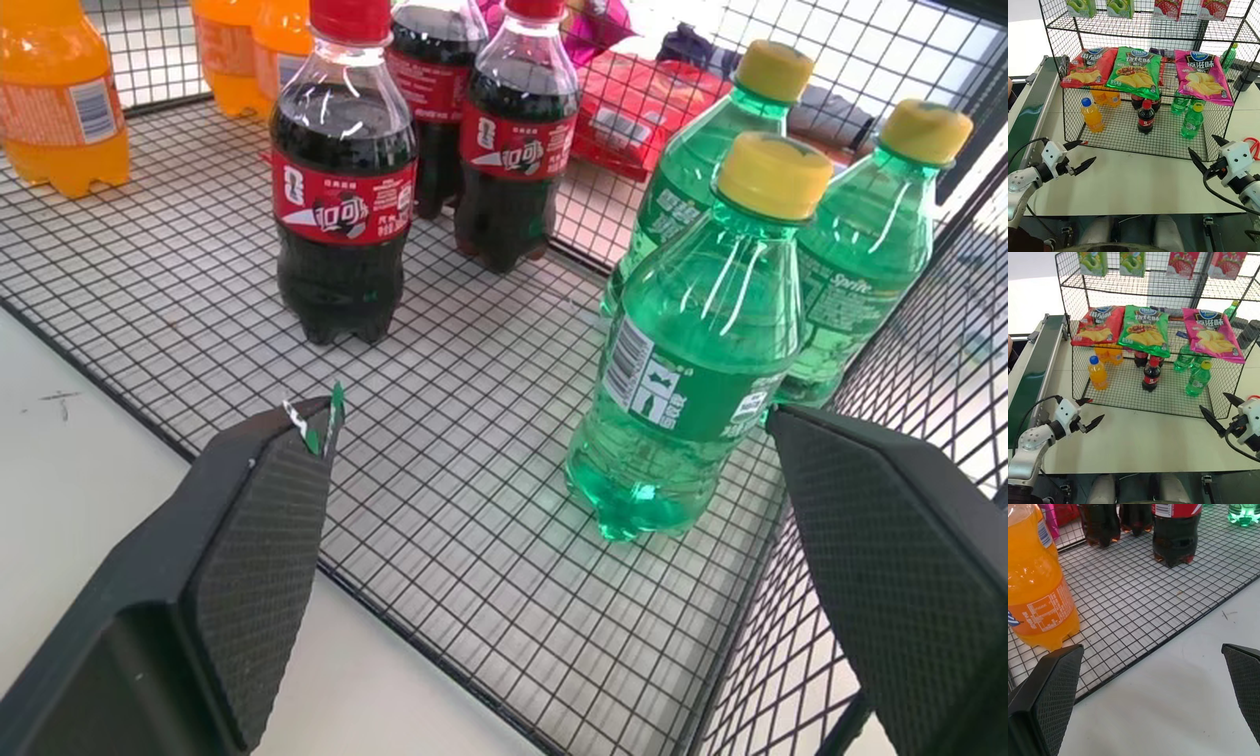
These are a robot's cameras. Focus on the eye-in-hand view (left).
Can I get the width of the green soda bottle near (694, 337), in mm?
58 mm
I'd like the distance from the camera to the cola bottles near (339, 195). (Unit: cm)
25.4 cm
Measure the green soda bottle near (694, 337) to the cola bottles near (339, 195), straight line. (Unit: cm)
15.3 cm
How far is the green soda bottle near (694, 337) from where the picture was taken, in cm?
19.3 cm
